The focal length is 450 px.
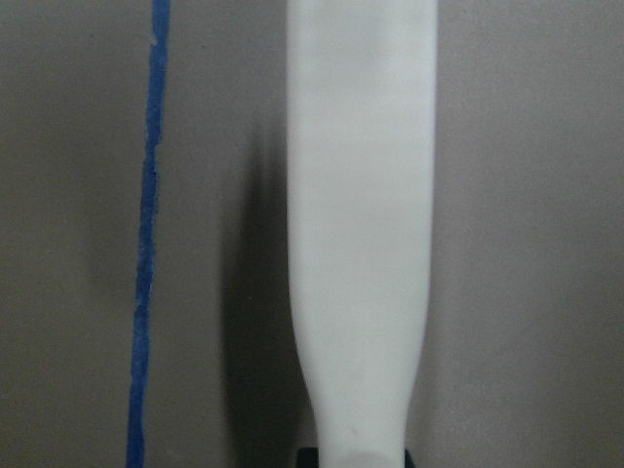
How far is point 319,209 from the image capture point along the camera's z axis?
11.3 cm

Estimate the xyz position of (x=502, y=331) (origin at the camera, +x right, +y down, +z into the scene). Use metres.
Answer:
(0.102, 0.053, 0.242)

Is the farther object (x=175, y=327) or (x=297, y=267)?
(x=175, y=327)

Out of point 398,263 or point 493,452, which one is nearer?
point 398,263

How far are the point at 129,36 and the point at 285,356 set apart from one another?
0.646 ft

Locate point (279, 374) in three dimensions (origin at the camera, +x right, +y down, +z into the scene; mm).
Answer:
(-18, 77, 243)

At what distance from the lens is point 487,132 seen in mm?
245

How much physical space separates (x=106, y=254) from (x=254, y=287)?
8.3 centimetres

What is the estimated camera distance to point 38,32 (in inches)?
9.94

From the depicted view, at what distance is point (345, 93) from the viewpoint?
11.2 cm

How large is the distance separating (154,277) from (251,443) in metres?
0.103

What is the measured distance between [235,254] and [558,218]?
6.91 inches

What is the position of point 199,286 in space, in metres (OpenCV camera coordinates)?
(-0.062, 0.029, 0.245)

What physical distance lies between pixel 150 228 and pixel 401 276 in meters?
0.172

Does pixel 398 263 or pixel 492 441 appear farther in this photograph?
pixel 492 441

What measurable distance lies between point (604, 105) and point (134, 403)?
0.302 m

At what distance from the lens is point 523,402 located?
24.1cm

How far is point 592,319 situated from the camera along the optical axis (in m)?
0.241

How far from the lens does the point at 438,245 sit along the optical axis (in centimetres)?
24.4

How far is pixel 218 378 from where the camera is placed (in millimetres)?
244

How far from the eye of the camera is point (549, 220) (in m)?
0.243
